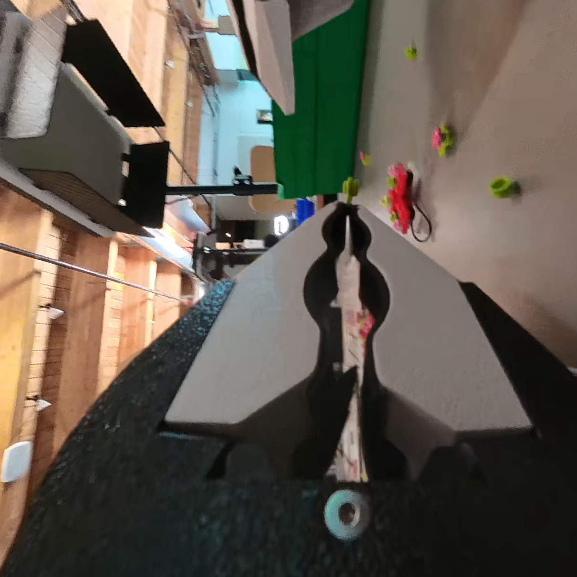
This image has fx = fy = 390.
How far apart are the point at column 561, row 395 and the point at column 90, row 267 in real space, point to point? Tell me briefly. Close to 5264 millimetres.
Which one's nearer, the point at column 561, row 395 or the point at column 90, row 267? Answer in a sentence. I'd say the point at column 561, row 395.
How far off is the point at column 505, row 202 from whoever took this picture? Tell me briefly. 121 millimetres from the camera.
